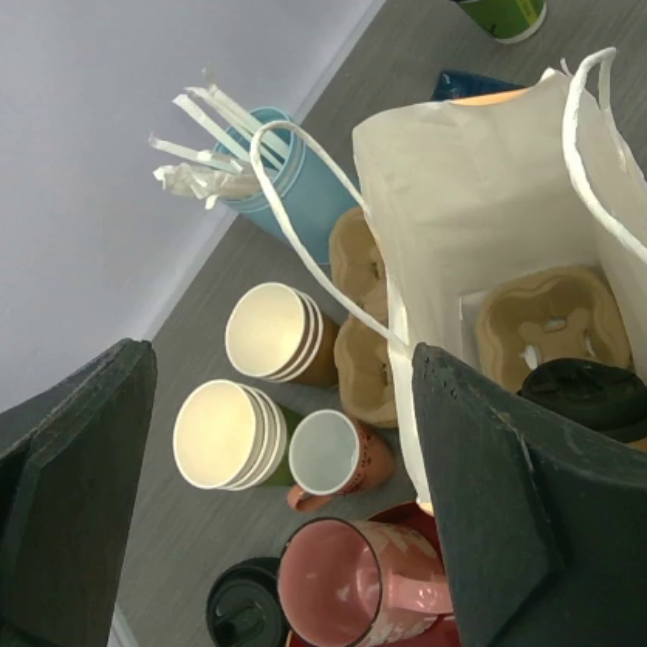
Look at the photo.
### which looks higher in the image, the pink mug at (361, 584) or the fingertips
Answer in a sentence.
The fingertips are higher in the image.

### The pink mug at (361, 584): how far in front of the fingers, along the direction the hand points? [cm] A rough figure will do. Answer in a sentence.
The pink mug at (361, 584) lies ahead of the gripper tips, along the gripper axis, by 5 cm.

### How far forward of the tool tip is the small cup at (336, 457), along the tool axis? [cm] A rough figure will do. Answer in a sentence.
In the pointing direction, the distance still to close between the jaws and the small cup at (336, 457) is 13 cm.

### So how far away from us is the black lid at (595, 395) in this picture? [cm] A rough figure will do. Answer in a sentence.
The black lid at (595, 395) appears at a camera distance of 37 cm.

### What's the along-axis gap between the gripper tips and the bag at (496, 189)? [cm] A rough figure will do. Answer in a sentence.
Counting only the direction the gripper points, the bag at (496, 189) is ahead of the jaw tips by 20 cm.

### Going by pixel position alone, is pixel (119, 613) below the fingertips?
Yes.

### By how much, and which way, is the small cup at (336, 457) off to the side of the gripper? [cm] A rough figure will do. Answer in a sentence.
To be in line with the small cup at (336, 457), the fingertips should slide 4 cm right.

